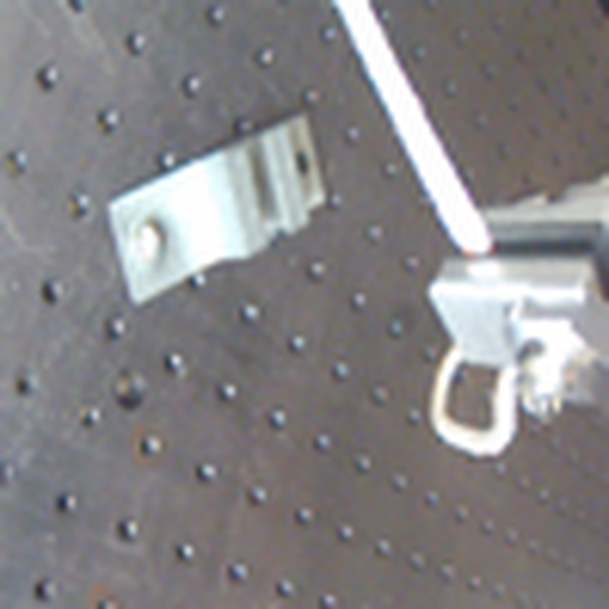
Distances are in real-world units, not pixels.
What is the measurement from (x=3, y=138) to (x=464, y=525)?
0.861ft

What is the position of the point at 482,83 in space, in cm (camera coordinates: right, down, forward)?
(9.7, -9.0, 33.4)

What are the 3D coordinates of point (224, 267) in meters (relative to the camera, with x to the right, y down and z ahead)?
(-0.031, -0.011, 0.247)

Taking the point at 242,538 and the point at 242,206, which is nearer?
the point at 242,206

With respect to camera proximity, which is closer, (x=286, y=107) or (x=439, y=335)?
(x=286, y=107)

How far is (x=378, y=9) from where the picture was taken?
11.45 inches

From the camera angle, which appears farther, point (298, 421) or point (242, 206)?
point (298, 421)

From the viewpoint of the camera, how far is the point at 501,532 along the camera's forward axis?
349mm

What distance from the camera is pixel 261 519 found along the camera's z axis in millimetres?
258

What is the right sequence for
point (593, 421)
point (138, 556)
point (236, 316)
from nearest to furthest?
point (138, 556), point (236, 316), point (593, 421)

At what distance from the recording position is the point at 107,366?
0.725 ft

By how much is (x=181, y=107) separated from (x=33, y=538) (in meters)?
0.128

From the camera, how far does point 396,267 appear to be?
0.298 metres

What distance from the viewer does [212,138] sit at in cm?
24.3

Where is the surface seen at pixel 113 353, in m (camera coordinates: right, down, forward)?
(-0.067, 0.013, 0.222)

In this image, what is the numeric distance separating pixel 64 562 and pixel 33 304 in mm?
69

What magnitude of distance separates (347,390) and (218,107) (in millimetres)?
108

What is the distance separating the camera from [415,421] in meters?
0.308

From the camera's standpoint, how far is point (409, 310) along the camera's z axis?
0.303 meters

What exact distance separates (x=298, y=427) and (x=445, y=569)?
4.66 inches

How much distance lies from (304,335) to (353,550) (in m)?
0.080

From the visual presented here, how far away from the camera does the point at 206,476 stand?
0.246m

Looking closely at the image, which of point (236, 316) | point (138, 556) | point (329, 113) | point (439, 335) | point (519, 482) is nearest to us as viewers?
point (138, 556)
